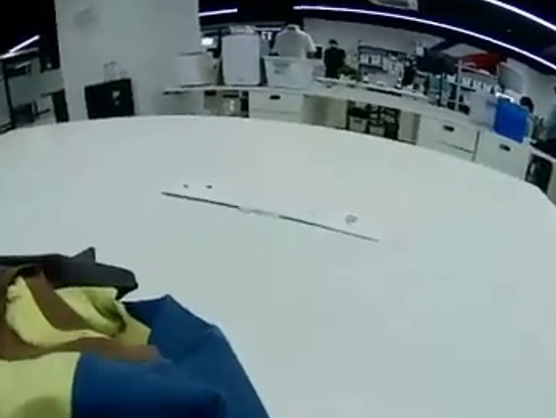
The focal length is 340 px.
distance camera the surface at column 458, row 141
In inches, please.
75 inches
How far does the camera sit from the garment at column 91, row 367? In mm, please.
107 millimeters
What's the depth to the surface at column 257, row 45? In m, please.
2.20 meters
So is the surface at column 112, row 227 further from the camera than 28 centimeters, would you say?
yep
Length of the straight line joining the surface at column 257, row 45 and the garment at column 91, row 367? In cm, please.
243 centimeters
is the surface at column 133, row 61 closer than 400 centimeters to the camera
yep
